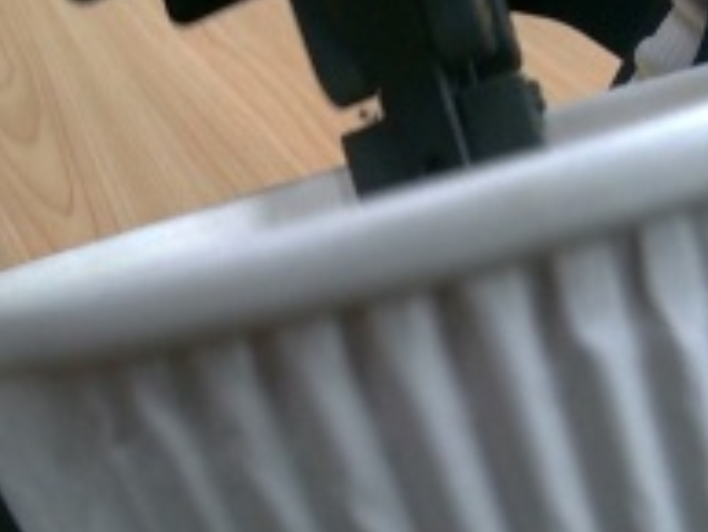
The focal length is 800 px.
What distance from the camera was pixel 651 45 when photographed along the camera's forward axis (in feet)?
0.585

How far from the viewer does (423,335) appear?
0.144ft

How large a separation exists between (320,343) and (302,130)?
29.9 centimetres

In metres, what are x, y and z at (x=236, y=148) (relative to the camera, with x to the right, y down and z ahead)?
(-0.044, -0.044, 0.305)

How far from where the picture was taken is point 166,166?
0.909 feet

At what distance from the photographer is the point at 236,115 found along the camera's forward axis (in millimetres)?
328

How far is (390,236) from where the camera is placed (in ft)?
0.139

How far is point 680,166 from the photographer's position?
42mm

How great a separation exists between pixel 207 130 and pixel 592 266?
0.279m

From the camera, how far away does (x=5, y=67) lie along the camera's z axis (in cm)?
29.6

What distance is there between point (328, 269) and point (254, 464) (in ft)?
0.043

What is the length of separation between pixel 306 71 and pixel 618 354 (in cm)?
36.6

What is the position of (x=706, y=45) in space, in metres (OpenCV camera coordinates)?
(0.066, -0.041, 0.149)

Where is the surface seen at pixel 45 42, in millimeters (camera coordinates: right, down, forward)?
(-123, -89, 325)

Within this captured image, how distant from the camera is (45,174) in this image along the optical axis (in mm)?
250

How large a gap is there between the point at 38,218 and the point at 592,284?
0.215 m

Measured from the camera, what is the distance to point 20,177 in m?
0.245
